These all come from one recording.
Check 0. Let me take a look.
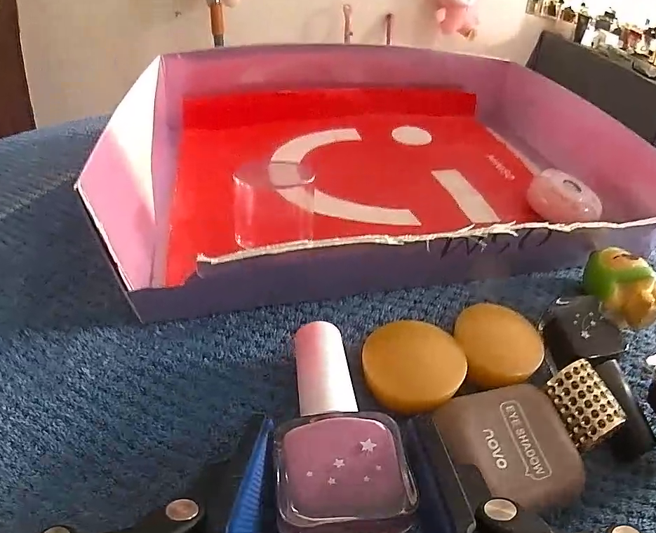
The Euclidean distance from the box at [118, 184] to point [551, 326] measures 7.6 inches.
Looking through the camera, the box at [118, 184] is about 6.6 inches away.
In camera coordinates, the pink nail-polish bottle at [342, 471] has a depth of 3.9 inches.
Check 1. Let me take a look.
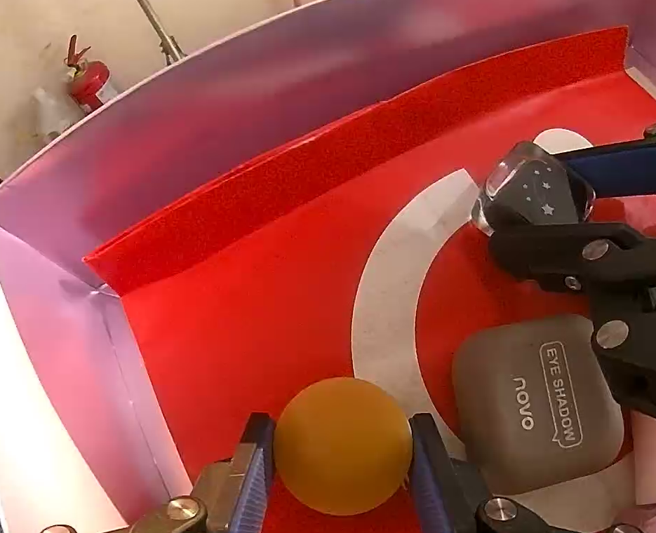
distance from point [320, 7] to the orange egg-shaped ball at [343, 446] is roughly 4.7 inches
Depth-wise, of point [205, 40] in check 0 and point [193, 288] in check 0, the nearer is point [193, 288] in check 0.
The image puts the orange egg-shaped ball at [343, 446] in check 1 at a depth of 3.9 inches.
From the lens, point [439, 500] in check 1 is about 3.0 inches away.
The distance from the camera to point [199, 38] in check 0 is 46.7 inches.
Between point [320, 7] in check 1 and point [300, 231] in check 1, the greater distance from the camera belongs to point [300, 231] in check 1.
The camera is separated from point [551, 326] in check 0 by 6.4 inches.
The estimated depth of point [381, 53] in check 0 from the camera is 12.9 inches.
